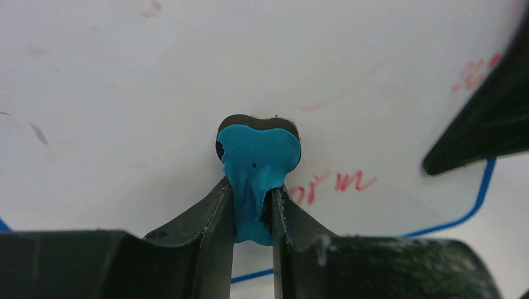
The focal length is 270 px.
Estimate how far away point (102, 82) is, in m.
0.122
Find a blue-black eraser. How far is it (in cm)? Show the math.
Position in the image: (259, 156)
Endpoints: (250, 240), (260, 130)
Apparent size = √((260 - 250)² + (240 - 130)²) = 110 px
True size ≈ 5.3 cm
Depth = focal length · true size / apparent size = 270 · 5.3 / 110 = 13.0 cm
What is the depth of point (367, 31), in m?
0.126
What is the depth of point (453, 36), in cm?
13.2
